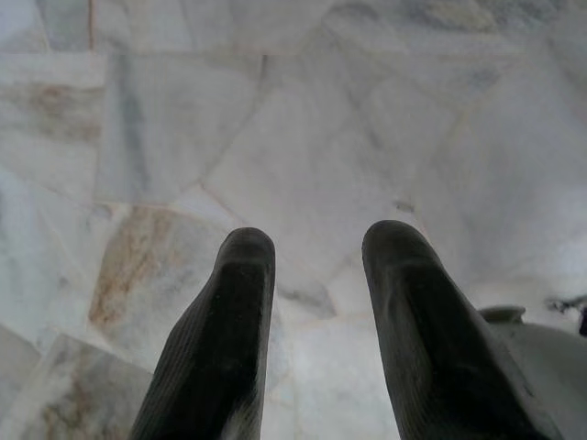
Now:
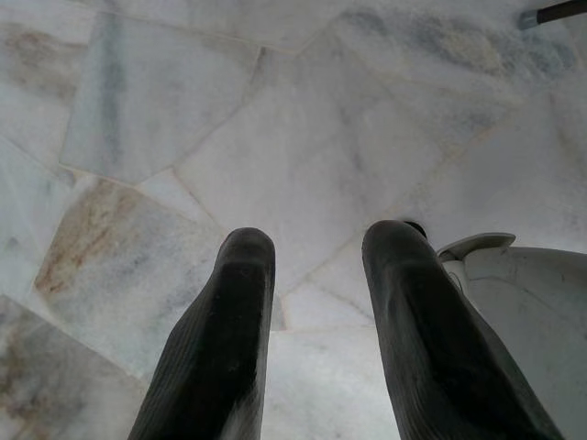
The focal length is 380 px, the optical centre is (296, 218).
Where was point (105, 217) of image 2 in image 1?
[145, 241]
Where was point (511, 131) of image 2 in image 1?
[517, 81]
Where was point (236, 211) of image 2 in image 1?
[266, 210]
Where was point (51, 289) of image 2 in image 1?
[105, 319]
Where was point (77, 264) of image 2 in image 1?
[125, 291]
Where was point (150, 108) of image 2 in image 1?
[170, 132]
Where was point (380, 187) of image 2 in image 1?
[400, 160]
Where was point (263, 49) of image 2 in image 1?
[264, 56]
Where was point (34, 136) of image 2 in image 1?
[67, 179]
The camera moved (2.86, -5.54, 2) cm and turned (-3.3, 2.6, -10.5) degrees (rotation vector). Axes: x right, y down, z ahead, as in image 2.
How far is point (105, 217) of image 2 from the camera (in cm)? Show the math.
Same point in image 1: (145, 241)
Lens distortion: small
Corrected for the turn = (145, 241) rotated by (3.3, -2.6, 10.5) degrees = (125, 189)
Disparity in y = 189 − 217 = -28 px
Pixels from centre = 189 − 218 = -29 px
Depth = (focal length × move down − pixels from centre × move ahead) ÷ disparity = (380 × (-5.54) − (-29) × 2) ÷ (-28) = (-2105.2 − (-58)) ÷ (-28) = -2047.2 ÷ (-28) = 73.1 cm
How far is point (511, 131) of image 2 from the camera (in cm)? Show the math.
Same point in image 1: (517, 81)
Lens distortion: small
Corrected for the turn = (517, 81) rotated by (3.3, -2.6, 10.5) degrees = (521, 101)
Disparity in y = 101 − 131 = -30 px
Pixels from centre = 101 − 218 = -117 px
Depth = (focal length × move down − pixels from centre × move ahead) ÷ disparity = (380 × (-5.54) − (-117) × 2) ÷ (-30) = (-2105.2 − (-234)) ÷ (-30) = -1871.2 ÷ (-30) = 62.4 cm
